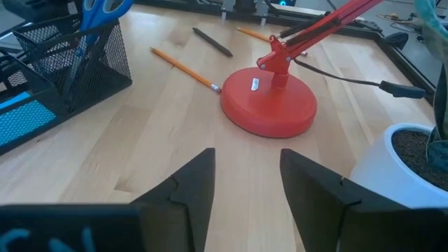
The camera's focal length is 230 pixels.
Does the orange pencil seen at (156, 51) sit on the left-hand side of the gripper in this picture?
1: No
2: Yes

2

Find the depth of the white pot seen at (381, 173).
1: 123 mm
2: 224 mm
3: 408 mm

2

Which way is the organizer seen at (40, 101), left or right of the gripper jaws?
1: right
2: left

2

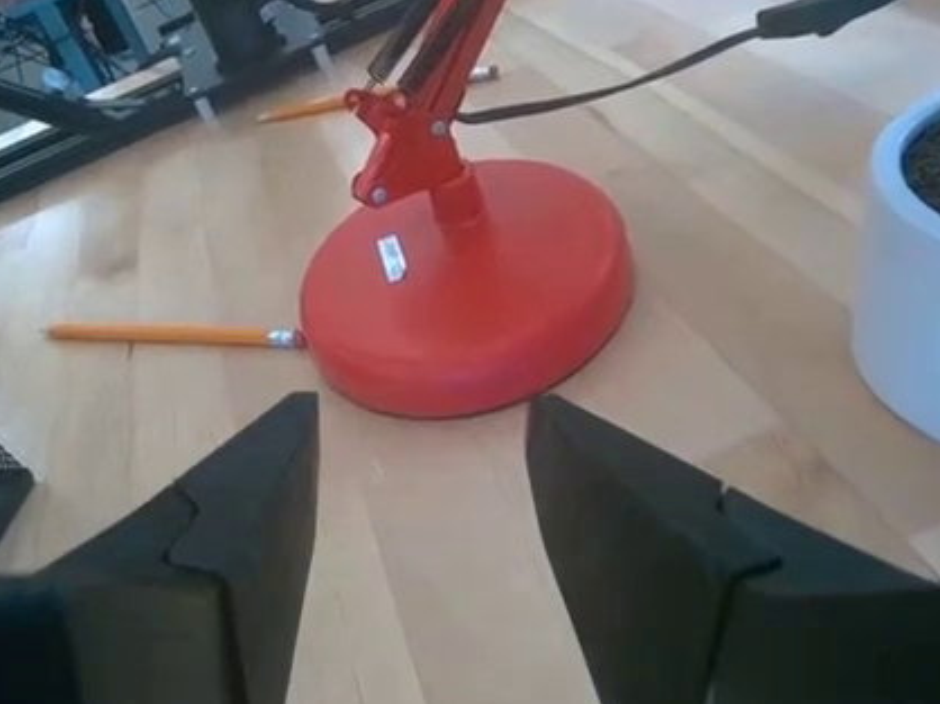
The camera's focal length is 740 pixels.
Does the orange pencil seen at (111, 334) sit on the left-hand side of the gripper in this picture?
1: No
2: Yes

2

Find the depth of the orange pencil seen at (111, 334).
1: 236 mm
2: 700 mm
3: 407 mm

3

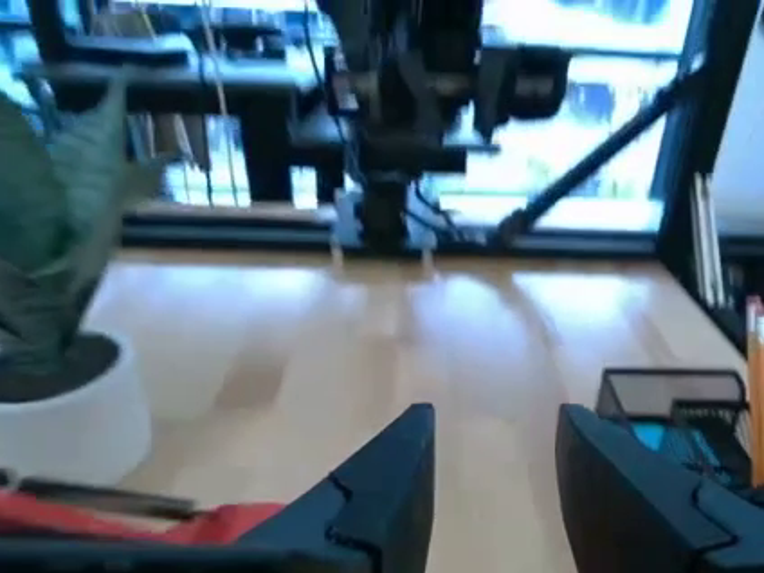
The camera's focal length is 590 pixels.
Does the white pot seen at (72, 438) sit on the left-hand side of the gripper in this picture?
1: Yes
2: No

1

Find the depth of the white pot seen at (72, 438).
1: 584 mm
2: 347 mm

2

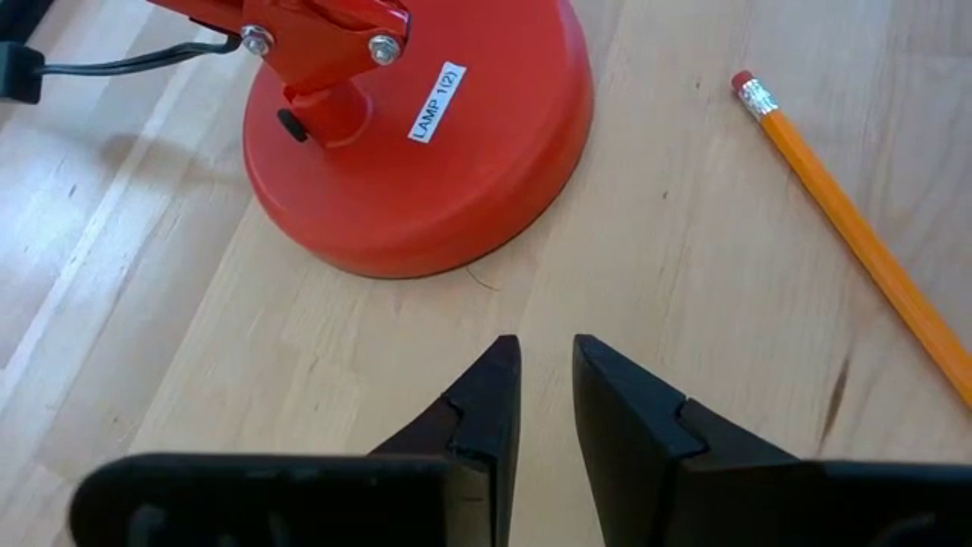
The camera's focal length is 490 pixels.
Does the orange pencil seen at (936, 336) sit on the left-hand side of the gripper in this picture?
1: No
2: Yes

1

Find the depth of the orange pencil seen at (936, 336).
1: 67 mm
2: 135 mm

2

